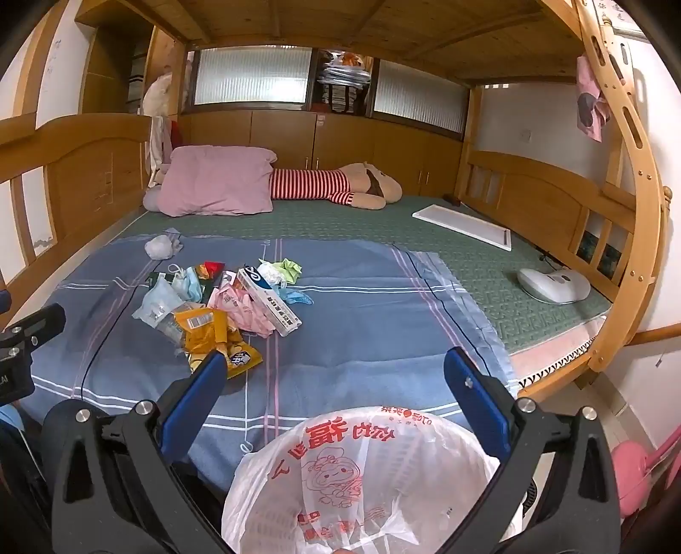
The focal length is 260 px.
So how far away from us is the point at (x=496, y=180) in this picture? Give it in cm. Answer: About 132.2 cm
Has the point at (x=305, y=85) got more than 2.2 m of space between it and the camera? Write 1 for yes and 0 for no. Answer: 0
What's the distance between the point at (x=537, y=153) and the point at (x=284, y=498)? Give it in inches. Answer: About 67.6 in
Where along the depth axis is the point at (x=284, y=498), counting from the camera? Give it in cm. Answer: About 22.3 cm
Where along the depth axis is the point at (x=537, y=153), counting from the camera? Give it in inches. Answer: About 40.1 in
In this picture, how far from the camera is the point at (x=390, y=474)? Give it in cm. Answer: About 27.4 cm
